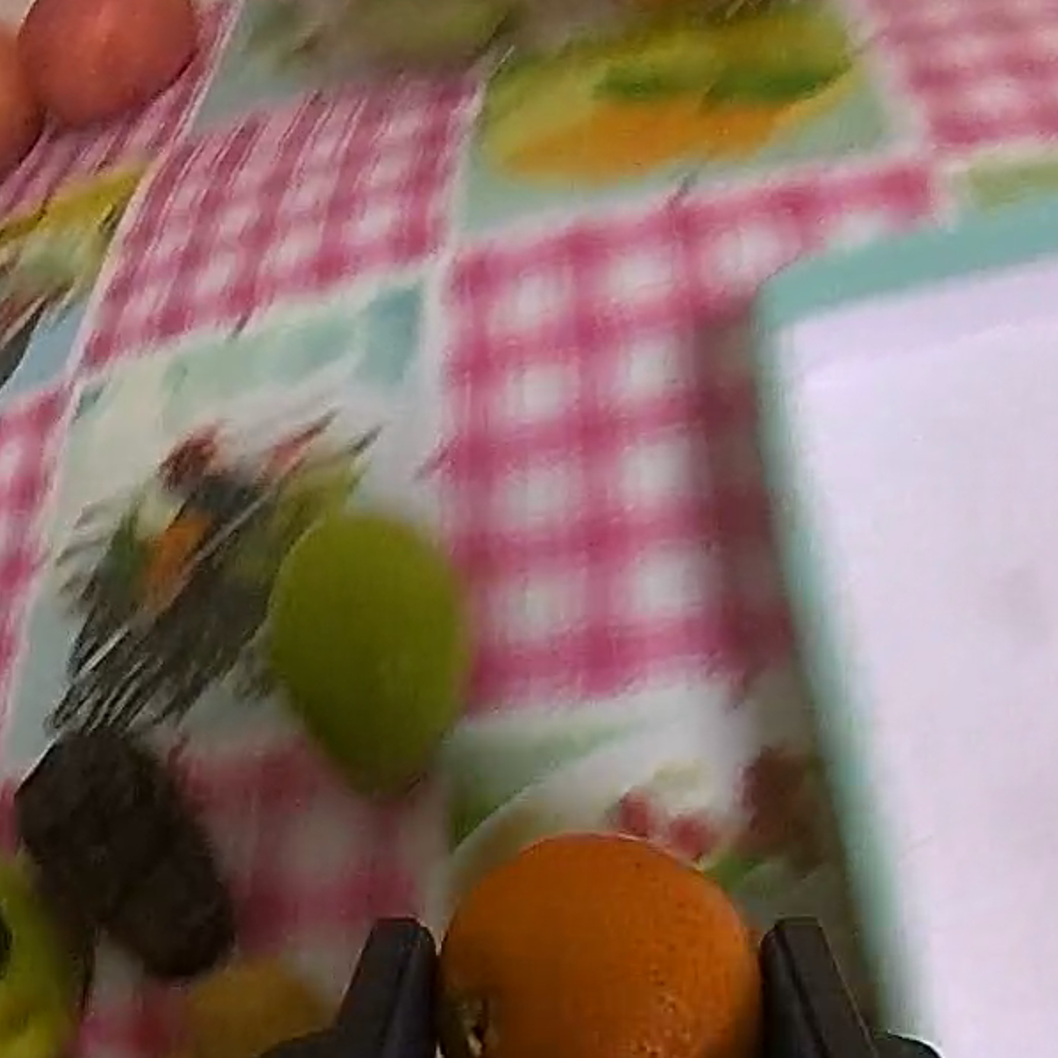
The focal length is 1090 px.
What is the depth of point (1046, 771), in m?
0.168
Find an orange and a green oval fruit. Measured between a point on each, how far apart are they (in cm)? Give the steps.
Orange: pixel (594, 1016), depth ≈ 9.8 cm
Green oval fruit: pixel (369, 640), depth ≈ 18.9 cm
Gap across the image ≈ 5.4 cm
Depth gap = 18.9 − 9.8 = 9.1 cm
Total distance = √(gap across the image² + depth gap²) = √(5.4² + 9.1²) = 10.6 cm
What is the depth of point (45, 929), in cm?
19.7
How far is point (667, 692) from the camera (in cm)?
20.0
